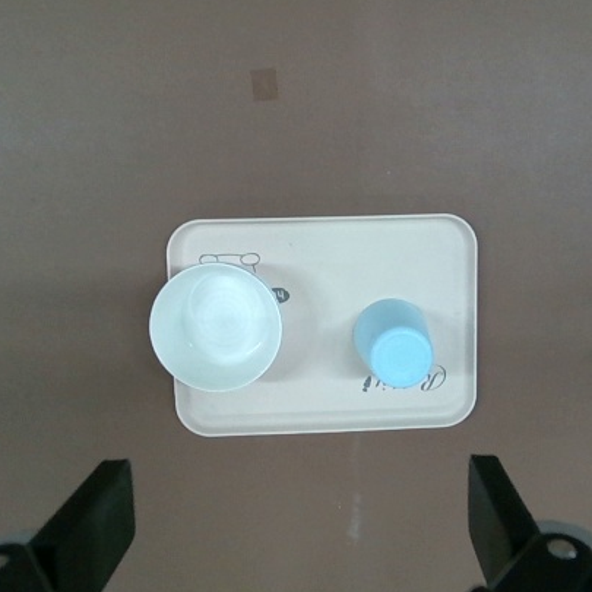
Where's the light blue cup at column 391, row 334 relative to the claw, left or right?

Should be right.

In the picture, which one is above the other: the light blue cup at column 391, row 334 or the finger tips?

In the picture, the light blue cup at column 391, row 334 is above the finger tips.

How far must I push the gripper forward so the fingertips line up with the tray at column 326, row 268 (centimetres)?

Something like 41 cm.

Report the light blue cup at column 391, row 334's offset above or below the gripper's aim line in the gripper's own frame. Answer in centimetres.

Move the gripper 4 cm down.

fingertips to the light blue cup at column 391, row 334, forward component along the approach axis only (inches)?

13 in forward.

